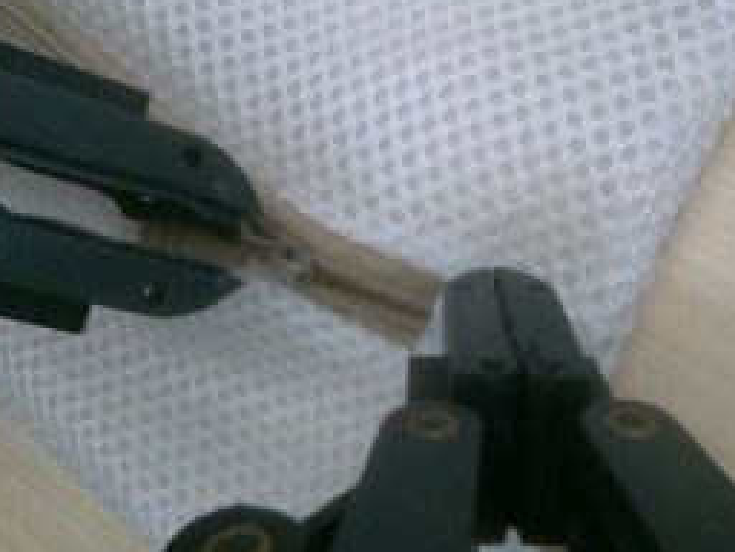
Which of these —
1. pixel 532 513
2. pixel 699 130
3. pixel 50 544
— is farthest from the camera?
pixel 50 544

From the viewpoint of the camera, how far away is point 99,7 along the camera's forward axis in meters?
0.141

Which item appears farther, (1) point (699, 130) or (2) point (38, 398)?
(2) point (38, 398)

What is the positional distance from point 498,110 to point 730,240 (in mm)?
46

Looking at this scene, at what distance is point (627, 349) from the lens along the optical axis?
10.6 cm

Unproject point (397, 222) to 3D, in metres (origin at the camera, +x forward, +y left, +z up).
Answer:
(0.117, -0.006, 0.010)

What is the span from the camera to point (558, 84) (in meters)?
0.108

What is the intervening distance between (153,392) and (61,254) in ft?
0.176

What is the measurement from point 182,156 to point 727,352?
94mm

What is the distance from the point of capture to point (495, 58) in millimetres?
114

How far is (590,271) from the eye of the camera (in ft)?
0.342

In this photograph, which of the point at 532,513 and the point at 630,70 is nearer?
the point at 532,513

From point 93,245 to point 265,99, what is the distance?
2.04 inches

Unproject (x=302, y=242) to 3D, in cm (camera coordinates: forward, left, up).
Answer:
(12.2, 1.2, 0.6)

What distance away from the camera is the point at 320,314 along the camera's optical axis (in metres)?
0.121

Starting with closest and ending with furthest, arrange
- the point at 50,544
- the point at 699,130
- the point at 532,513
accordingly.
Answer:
the point at 532,513 → the point at 699,130 → the point at 50,544

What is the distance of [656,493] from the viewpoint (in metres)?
0.052

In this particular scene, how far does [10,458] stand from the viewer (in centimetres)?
14.5

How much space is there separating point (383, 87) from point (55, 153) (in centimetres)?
5.8

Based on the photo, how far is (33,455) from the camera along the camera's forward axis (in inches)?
5.64

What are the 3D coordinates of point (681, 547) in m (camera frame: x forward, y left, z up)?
(0.046, -0.024, -0.021)

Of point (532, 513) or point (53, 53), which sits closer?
point (532, 513)

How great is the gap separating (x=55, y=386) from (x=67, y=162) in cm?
6.5
